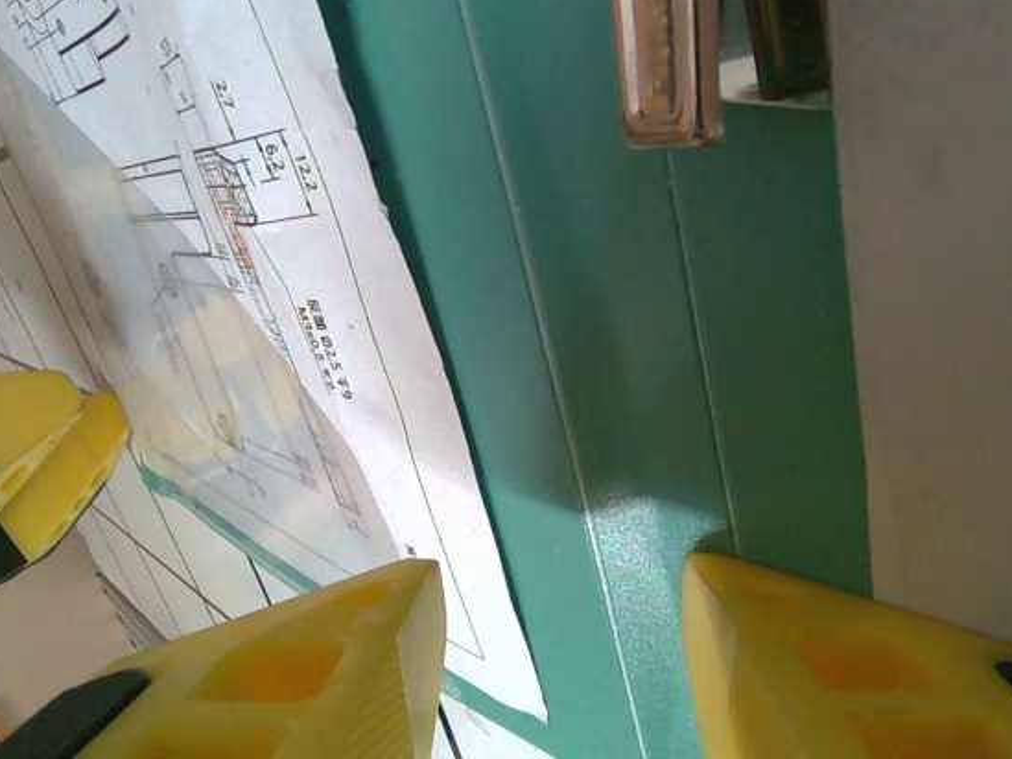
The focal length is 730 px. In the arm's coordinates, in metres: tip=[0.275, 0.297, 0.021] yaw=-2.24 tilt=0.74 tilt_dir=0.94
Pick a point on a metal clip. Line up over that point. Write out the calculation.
Metal clip: at (670, 32)
Spot straight below the gripper: (611, 551)
Error right in the image ≈ 0.010 m
Error up in the image ≈ 0.068 m
Image right, in the arm's axes = (cos(yaw), sin(yaw)) = (cos(-2.24), sin(-2.24)) = (-0.620, -0.784)
Image up, in the arm's axes = (-sin(yaw), cos(yaw)) = (0.784, -0.620)
Move = error right * image right + error up * image up = 0.010 * (-0.620, -0.784) + 0.068 * (0.784, -0.620) = (0.047, -0.050) m
Goal = tip + move = (0.275, 0.297) + (0.047, -0.050) = (0.322, 0.247) m
Length of the move = sqrt(0.047^2 + (-0.050)^2) = 0.069 m
Already lined up (within 0.02 m)? 0.069 >= 0.02, so no
